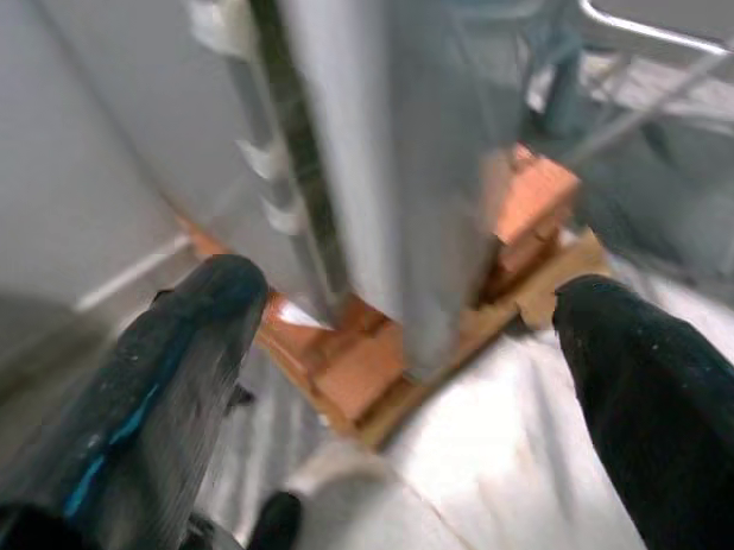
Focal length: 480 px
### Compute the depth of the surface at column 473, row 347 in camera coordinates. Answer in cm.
84.8 cm

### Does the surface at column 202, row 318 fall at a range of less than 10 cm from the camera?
yes

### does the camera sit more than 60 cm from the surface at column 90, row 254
yes

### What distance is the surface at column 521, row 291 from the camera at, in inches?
32.6 in

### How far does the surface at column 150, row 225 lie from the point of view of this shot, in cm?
90.9 cm

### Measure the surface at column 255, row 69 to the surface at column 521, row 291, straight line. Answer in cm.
63.2 cm

